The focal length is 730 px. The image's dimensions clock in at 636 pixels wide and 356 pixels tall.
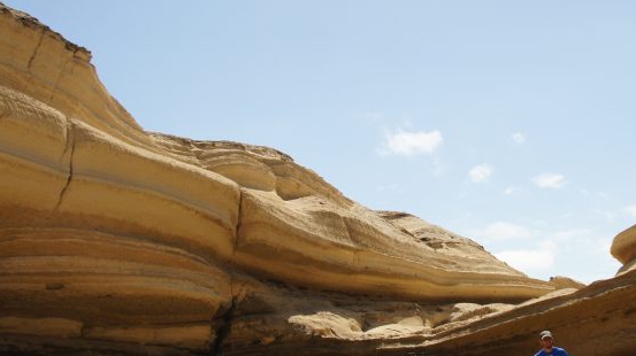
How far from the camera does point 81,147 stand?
13.7 meters

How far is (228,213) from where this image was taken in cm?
1606

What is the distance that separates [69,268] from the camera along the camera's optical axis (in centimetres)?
1364

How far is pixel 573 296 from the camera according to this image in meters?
13.5

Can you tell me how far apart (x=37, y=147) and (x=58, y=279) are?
2388 millimetres

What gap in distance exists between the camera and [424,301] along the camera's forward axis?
64.4 ft

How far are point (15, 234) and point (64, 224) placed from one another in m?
0.78

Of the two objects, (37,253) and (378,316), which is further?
(378,316)

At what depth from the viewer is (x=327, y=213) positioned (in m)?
18.5

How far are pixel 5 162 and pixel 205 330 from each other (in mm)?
5335

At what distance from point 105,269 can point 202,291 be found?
2020 mm

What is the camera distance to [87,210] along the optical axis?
45.2 ft

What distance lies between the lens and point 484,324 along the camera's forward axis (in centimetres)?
1456

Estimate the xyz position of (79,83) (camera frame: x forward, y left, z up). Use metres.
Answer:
(16.07, 4.87, 1.97)

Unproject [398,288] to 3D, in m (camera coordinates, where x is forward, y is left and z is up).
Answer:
(19.15, -2.13, -2.93)

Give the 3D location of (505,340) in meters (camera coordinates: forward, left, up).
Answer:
(14.44, -3.79, -3.30)

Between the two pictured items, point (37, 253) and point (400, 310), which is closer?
point (37, 253)

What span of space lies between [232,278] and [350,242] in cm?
335

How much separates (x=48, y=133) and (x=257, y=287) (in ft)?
18.4

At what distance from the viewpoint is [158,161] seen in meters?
14.9

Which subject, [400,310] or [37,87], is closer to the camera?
[37,87]
